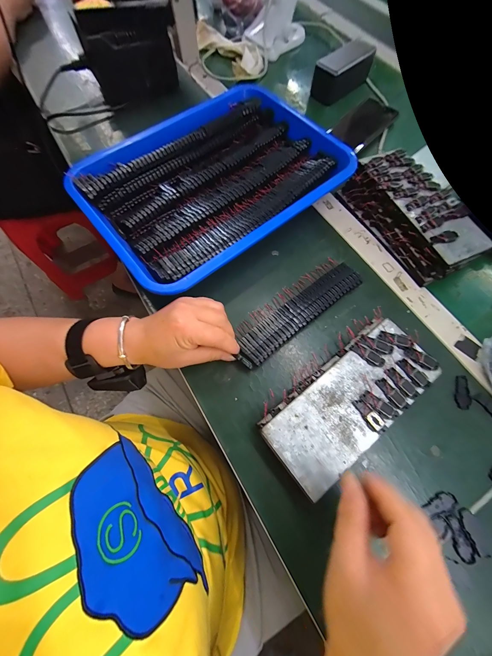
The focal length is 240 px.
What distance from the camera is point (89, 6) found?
0.394 metres

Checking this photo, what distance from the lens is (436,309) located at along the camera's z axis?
0.325 m

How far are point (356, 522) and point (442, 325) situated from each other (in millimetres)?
269

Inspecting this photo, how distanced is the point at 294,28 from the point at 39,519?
0.927m

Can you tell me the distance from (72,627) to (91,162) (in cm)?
48.8

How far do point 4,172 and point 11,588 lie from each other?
3.444 ft

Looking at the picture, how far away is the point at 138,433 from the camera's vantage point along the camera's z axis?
1.064ft

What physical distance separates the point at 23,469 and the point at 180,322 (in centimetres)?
15.4

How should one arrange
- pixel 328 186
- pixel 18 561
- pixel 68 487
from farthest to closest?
pixel 328 186
pixel 68 487
pixel 18 561

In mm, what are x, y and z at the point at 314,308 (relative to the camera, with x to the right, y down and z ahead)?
(87, -24, 307)

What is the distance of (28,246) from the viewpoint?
0.951 metres

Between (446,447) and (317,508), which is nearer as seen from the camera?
(317,508)

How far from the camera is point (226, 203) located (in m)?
0.346

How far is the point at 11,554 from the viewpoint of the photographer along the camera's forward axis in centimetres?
14.8

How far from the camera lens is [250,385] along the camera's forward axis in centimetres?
28.8

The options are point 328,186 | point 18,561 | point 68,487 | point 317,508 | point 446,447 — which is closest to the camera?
point 18,561

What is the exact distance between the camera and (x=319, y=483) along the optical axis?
0.230 m

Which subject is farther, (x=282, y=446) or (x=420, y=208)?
(x=420, y=208)

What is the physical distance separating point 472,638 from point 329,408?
0.231 metres

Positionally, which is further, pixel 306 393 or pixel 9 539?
pixel 306 393

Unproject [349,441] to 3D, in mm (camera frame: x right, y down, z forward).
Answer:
(102, 113, 243)

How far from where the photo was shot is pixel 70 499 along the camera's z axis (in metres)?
0.183

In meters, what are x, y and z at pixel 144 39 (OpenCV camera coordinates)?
(-0.172, -0.490, 0.416)
